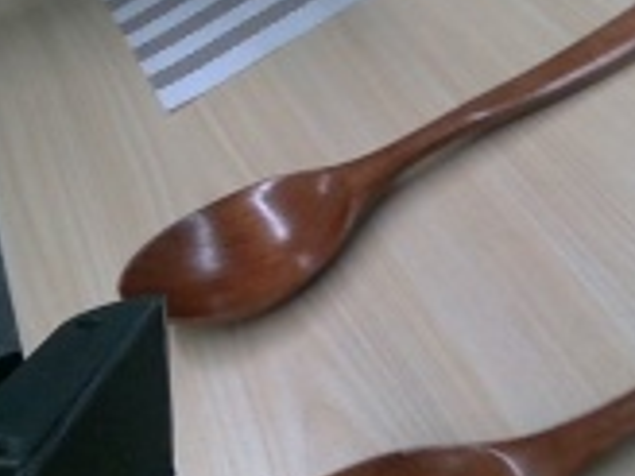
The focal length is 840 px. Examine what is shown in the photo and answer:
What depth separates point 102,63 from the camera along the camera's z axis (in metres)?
0.332

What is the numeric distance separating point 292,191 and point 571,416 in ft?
0.322

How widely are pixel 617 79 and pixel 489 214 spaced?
5.5 centimetres

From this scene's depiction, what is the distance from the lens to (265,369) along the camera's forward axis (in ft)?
0.700

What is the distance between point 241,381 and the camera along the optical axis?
0.214m

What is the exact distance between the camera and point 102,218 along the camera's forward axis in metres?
0.274

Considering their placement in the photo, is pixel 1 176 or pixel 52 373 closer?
pixel 52 373

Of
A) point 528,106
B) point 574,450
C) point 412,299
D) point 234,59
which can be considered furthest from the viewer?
point 234,59

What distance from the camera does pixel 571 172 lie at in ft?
0.710

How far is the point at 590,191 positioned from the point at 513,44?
0.065 meters

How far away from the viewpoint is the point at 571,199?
21.1 cm

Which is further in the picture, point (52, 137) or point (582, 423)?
point (52, 137)

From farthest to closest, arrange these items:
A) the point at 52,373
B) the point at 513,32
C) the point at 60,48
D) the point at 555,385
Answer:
the point at 60,48 → the point at 513,32 → the point at 555,385 → the point at 52,373

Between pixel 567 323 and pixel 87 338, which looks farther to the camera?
pixel 567 323

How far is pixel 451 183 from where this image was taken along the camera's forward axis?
0.752 ft

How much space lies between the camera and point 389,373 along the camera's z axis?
0.654ft

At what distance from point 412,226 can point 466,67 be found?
61mm

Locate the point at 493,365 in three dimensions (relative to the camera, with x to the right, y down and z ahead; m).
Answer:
(0.041, 0.029, 0.190)

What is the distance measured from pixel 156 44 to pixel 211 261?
0.131m

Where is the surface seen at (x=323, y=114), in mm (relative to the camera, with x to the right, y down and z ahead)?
(2, -38, 267)

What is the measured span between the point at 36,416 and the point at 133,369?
0.053ft

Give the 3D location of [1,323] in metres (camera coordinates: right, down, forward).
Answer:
(-0.452, 0.124, 1.232)

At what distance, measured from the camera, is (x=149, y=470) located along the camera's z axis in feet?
0.302
